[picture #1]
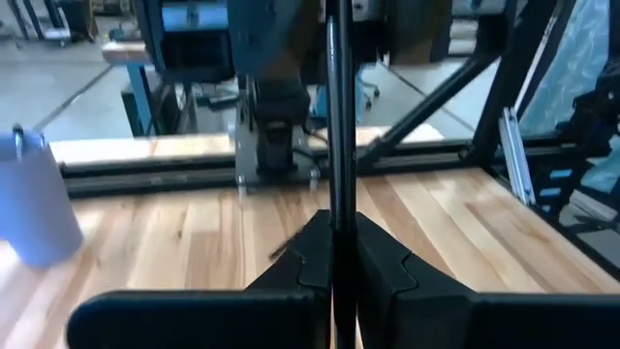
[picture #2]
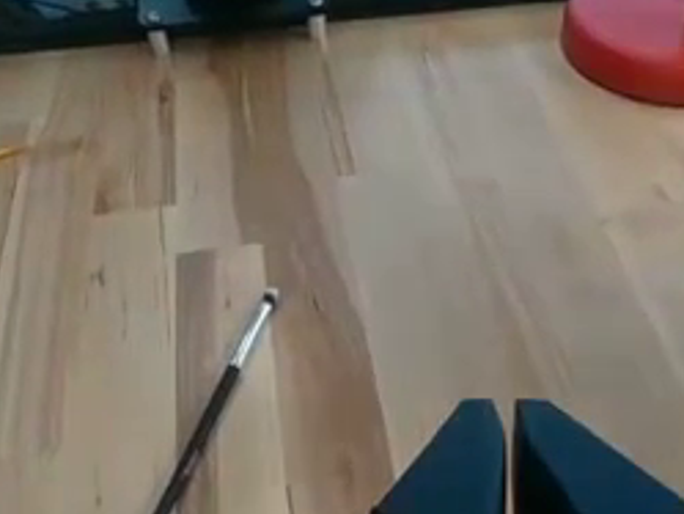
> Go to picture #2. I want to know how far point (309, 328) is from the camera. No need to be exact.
I'd say 425 millimetres.
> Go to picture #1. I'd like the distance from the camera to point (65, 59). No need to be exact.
About 4086 millimetres.
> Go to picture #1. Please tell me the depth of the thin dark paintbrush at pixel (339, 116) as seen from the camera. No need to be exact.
81 millimetres or so.
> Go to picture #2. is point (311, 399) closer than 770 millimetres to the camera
yes
